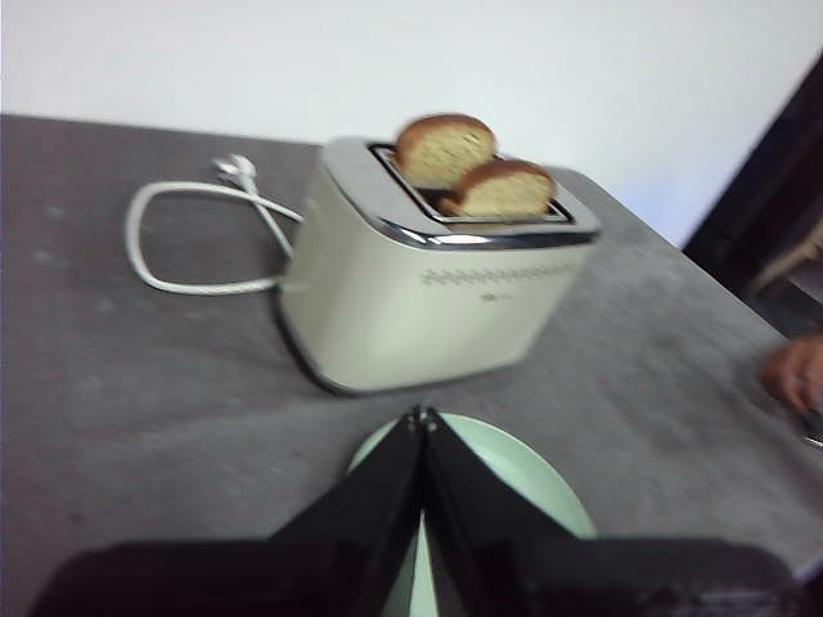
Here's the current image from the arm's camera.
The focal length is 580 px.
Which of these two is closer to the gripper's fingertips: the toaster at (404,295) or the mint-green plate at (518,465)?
toaster
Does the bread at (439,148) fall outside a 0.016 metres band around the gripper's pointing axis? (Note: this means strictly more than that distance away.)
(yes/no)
yes
